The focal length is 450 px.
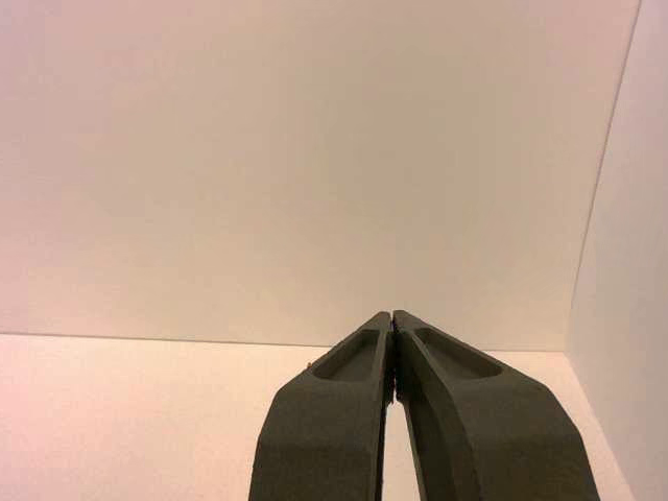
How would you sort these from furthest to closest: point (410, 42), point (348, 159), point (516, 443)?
1. point (348, 159)
2. point (410, 42)
3. point (516, 443)

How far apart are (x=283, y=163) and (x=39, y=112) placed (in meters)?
0.325

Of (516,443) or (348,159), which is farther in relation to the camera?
(348,159)

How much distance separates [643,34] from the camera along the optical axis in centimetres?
47.0

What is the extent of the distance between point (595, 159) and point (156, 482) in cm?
65.3

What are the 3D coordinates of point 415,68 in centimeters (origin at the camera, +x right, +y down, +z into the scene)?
(9.8, -21.7, 52.0)

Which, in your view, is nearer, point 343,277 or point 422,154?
point 422,154

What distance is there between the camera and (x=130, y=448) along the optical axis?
0.558 m

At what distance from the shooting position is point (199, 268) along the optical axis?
2.212ft

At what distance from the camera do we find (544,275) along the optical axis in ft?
1.999

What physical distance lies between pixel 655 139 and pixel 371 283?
391 mm

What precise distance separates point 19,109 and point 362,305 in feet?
1.735

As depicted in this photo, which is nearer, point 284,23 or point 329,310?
point 284,23

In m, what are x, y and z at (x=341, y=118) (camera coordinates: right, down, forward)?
(0.011, -0.165, 0.553)

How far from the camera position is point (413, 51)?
51.3 cm

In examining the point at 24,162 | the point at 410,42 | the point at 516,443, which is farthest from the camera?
the point at 24,162

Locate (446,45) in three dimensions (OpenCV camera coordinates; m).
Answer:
(0.132, -0.240, 0.506)

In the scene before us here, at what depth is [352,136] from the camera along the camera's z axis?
56.1 cm

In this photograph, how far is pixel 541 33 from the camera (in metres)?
0.490

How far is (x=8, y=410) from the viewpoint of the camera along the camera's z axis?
62.6cm

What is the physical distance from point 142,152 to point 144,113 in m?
0.053

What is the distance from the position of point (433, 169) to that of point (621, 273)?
0.859 feet

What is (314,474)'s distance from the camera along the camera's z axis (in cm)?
7.0
